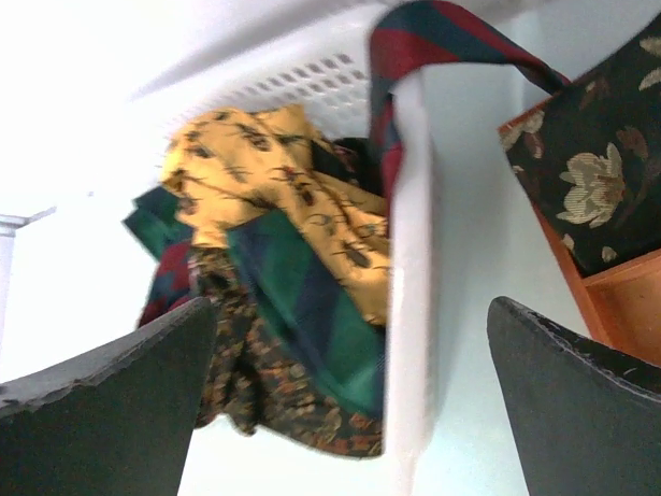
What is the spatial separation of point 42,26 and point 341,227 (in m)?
0.259

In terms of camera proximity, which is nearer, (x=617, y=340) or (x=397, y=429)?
(x=397, y=429)

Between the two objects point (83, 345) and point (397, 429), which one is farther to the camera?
point (83, 345)

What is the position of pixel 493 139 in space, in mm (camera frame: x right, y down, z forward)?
(100, -67, 279)

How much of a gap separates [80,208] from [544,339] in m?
0.651

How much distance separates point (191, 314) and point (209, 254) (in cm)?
18.0

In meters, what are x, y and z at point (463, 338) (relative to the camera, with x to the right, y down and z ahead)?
(0.080, 0.054, 0.273)

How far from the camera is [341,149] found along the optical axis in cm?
29.0

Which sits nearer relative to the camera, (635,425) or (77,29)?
(635,425)

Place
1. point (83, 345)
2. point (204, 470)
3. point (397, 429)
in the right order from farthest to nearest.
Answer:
point (83, 345), point (204, 470), point (397, 429)

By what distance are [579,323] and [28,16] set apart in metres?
0.390

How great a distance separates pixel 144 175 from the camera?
428mm

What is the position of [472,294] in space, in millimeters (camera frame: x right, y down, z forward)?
(85, 28, 274)

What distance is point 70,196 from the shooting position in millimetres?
647

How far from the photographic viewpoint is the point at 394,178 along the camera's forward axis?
0.188 metres

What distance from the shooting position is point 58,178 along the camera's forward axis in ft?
1.927

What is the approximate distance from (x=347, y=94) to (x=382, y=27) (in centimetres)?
6.5

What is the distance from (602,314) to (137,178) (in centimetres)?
39.0

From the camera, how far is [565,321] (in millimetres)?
238

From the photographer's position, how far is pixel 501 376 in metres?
0.133

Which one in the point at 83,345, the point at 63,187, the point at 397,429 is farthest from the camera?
the point at 63,187

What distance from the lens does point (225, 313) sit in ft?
1.066

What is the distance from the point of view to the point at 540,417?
104 mm
